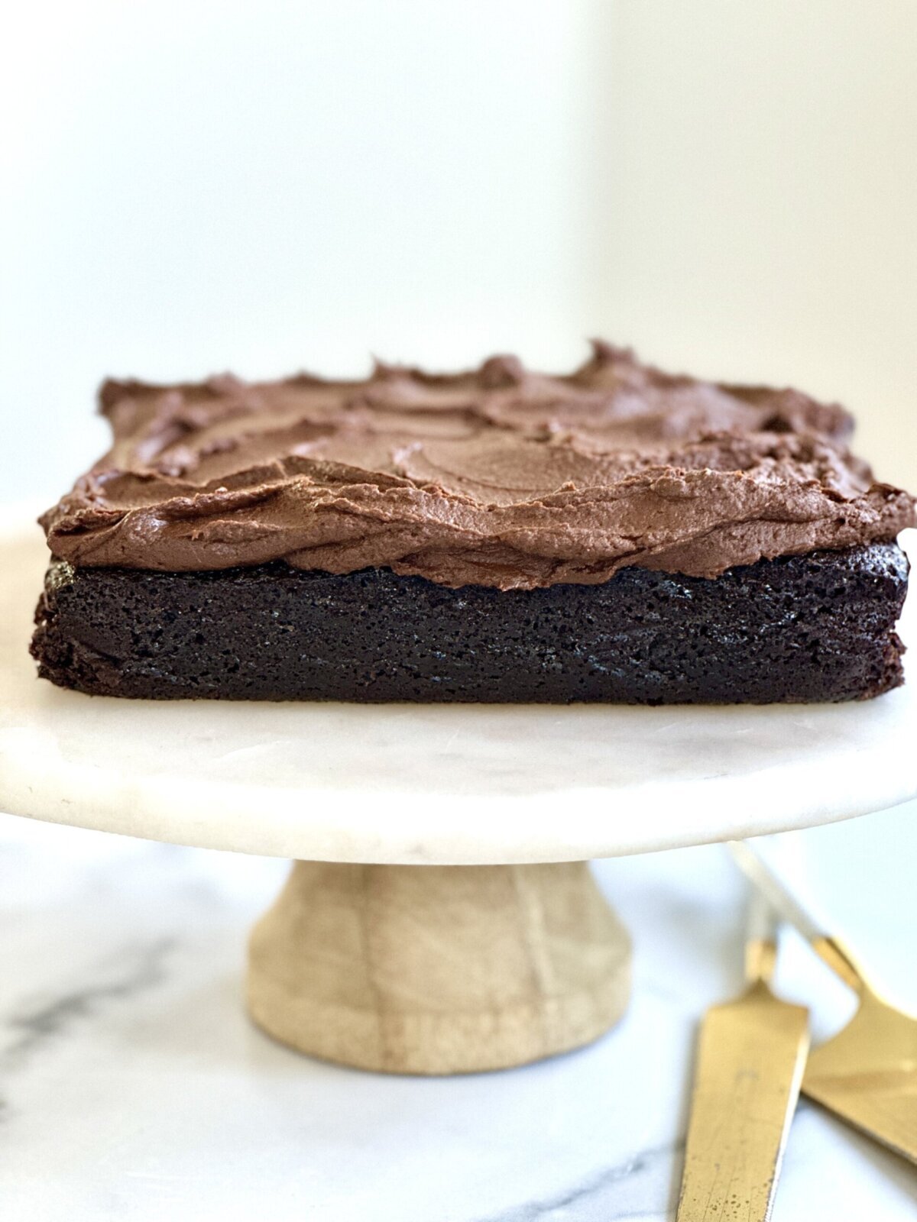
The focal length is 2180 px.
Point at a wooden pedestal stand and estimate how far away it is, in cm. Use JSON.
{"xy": [439, 964], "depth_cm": 55.4}
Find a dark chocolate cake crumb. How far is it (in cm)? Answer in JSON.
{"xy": [484, 635], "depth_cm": 51.6}
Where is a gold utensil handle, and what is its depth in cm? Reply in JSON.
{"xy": [798, 916], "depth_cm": 58.4}
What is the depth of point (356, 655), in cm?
51.9
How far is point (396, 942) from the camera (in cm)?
55.4
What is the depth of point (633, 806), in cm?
45.3
